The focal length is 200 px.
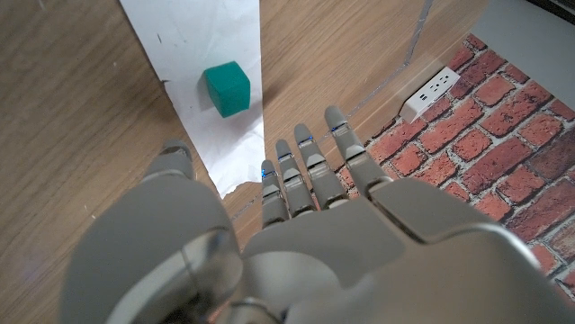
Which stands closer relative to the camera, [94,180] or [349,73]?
[94,180]

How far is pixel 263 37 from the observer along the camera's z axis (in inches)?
6.21

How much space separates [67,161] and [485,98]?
85.9 cm

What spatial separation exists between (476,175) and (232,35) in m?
0.685

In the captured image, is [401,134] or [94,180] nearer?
[94,180]

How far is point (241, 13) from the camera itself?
133mm

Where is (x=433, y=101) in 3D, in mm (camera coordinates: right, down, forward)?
(389, -148, 549)

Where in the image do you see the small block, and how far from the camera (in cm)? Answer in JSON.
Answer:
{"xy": [227, 88], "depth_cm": 14.0}

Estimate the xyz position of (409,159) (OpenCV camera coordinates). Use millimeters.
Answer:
(356, -5, 594)

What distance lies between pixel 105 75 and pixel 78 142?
50mm

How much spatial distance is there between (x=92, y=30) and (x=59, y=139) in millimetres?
69

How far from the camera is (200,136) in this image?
0.188 meters

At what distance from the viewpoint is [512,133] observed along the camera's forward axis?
0.551 meters

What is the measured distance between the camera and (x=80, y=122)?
12.1cm

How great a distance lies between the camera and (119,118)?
0.133 m

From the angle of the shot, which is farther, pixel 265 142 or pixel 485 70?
pixel 485 70

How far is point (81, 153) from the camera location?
0.440 ft

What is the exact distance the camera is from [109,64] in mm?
111
